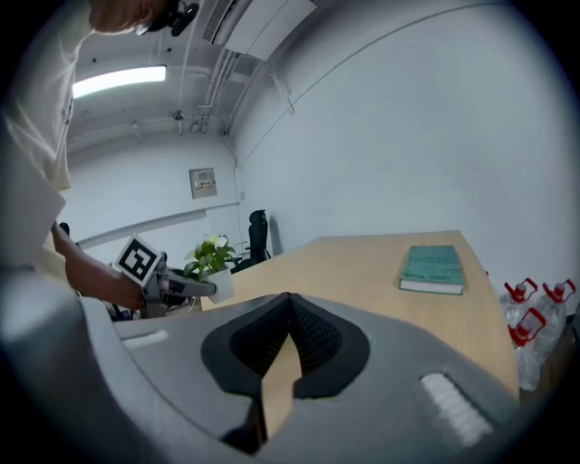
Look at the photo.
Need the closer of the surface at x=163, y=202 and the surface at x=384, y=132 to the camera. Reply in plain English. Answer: In this photo, of the surface at x=163, y=202 and the surface at x=384, y=132, the one closer to the camera is the surface at x=384, y=132.
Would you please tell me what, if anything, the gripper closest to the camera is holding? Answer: The gripper closest to the camera does not appear to be holding anything.
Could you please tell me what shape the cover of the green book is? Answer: The green book's cover is rectangular.
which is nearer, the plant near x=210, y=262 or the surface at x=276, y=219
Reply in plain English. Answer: Between the plant near x=210, y=262 and the surface at x=276, y=219, the lens is nearest to the plant near x=210, y=262.
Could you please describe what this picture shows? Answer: A wide-angle view past dark gripper fingers shows a light wooden table with a green book on it, a potted plant beside a second gripper with a black-and-white marker, a person at the left, and clear plastic bottles with red handles at the right.
